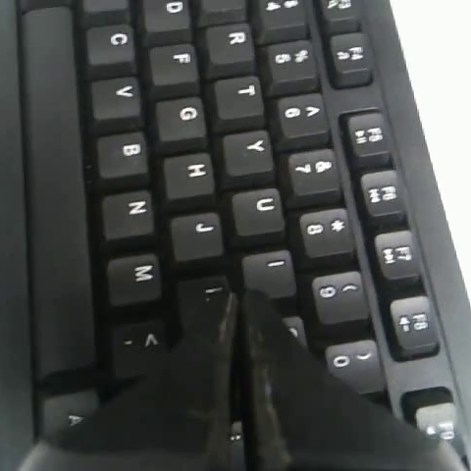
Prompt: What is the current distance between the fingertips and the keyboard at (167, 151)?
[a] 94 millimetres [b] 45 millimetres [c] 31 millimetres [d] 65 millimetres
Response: [d]

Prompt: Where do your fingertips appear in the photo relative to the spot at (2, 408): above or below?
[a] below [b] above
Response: [b]

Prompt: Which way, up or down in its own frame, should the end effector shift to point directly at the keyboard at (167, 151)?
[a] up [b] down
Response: [a]

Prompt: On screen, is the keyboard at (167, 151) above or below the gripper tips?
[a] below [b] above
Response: [b]

